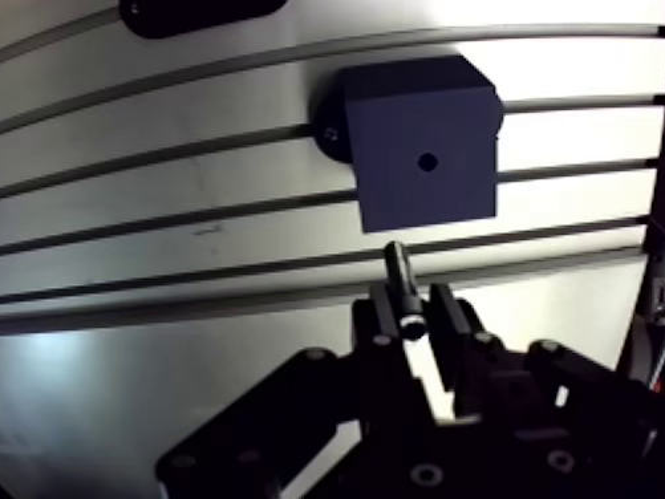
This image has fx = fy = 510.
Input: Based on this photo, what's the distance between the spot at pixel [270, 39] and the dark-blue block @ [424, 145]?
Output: 0.114 m
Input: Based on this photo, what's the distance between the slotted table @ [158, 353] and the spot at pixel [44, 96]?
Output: 0.230 m
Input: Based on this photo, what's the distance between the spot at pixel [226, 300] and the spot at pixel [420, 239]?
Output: 0.155 m
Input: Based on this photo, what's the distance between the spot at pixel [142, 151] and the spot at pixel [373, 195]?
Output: 0.163 m
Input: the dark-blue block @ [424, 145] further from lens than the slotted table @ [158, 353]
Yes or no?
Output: No
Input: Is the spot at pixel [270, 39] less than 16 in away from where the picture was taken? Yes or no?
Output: Yes
